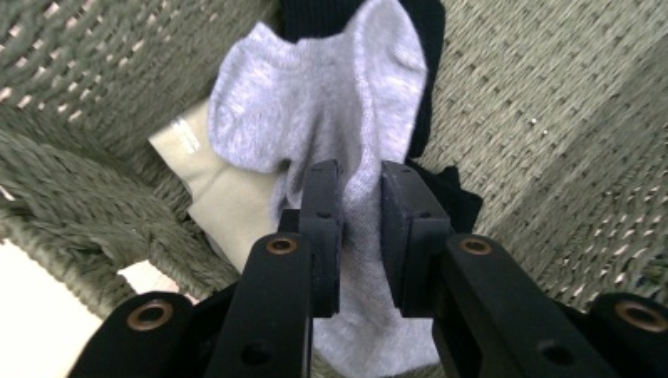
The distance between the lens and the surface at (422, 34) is 0.196 metres.
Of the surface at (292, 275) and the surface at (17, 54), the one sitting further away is the surface at (17, 54).
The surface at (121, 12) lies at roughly 0.161 metres from the camera.
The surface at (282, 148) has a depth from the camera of 0.162 metres.
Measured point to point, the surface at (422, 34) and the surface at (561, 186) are 0.124 metres apart.
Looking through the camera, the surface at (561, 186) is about 0.220 metres away.
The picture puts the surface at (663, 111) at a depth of 0.223 metres.
